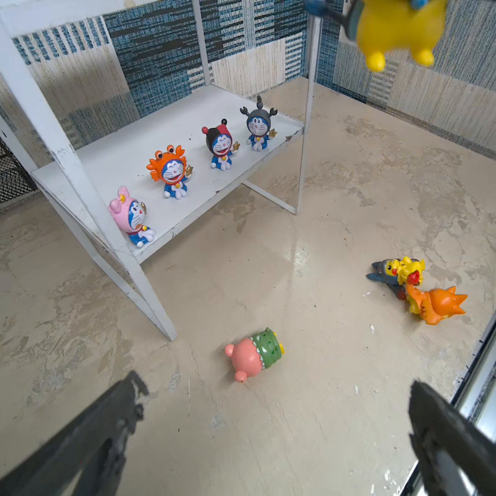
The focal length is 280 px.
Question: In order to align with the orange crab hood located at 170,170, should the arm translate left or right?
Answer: left

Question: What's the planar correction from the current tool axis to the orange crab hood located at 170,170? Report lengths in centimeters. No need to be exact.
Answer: 10 to the left; 2 up

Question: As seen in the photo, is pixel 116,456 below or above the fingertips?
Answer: below

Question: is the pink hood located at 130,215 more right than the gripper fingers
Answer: no

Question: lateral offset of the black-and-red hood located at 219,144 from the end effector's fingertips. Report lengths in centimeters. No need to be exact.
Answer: 5 to the left

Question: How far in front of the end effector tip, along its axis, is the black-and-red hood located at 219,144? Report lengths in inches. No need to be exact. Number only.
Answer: 10

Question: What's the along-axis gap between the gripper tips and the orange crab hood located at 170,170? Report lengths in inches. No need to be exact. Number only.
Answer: 8

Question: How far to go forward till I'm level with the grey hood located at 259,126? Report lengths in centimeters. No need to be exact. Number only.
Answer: 29

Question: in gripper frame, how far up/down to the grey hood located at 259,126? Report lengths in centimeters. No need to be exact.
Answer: 5 up

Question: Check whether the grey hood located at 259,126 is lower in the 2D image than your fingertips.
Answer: no

